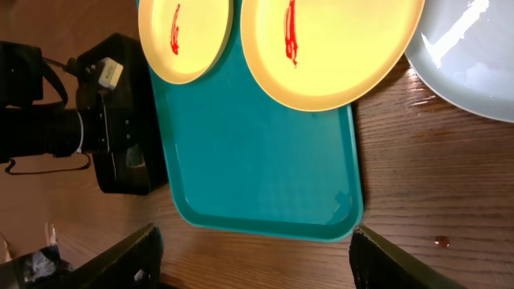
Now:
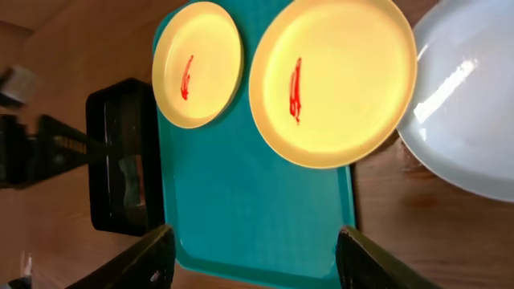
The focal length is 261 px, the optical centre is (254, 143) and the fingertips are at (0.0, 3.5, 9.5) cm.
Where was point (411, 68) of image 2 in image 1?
out of view
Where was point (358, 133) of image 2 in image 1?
[361, 69]
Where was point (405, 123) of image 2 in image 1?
[415, 50]
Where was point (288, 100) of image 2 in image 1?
[284, 41]
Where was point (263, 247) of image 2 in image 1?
[266, 199]
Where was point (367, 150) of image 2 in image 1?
[369, 86]
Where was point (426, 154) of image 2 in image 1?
[441, 83]
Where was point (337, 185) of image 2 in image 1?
[339, 127]
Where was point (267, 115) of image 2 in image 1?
[261, 60]
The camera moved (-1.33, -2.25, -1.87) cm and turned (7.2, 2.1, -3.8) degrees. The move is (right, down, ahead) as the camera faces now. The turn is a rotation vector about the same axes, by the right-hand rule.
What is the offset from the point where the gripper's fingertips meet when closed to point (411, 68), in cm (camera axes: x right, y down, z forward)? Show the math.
Match in image 1: out of view, so can't triangulate
Depth ≈ 23.0 cm
Right of the camera ≈ 14.0 cm
Down from the camera ≈ -6.6 cm
Offset = (right, down, depth) − fingertips = (14.0, -6.6, 23.0) − (0.0, 3.5, 9.5) = (14.0, -10.1, 13.5) cm
Between the fingers? no
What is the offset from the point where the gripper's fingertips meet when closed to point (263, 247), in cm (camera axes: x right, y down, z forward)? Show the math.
Match in image 1: (266, 199)
Lens distortion: small
Corrected for the turn = (266, 199) rotated by (-7.2, -2.1, 3.8) degrees = (252, 235)
Disparity in y = 235 − 247 = -12 px
Pixels from centre = 235 − 143 = 92 px
Depth = (focal length × move down − pixels from centre × move ahead) ÷ disparity = (261 × (-2.25) − 92 × (-1.87)) ÷ (-12) = (-587.25 − (-172.04)) ÷ (-12) = -415.21 ÷ (-12) = 34.6 cm
Right of the camera = (x − centre x) × depth ÷ focal length = (263 − 254) × 34.6 ÷ 261 = 1.2 cm
Down from the camera = (y − centre y) × depth ÷ focal length = (247 − 143) × 34.6 ÷ 261 = 13.8 cm
Offset = (right, down, depth) − fingertips = (1.2, 13.8, 34.6) − (0.0, 3.5, 9.5) = (1.2, 10.3, 25.1) cm
Between the fingers? no
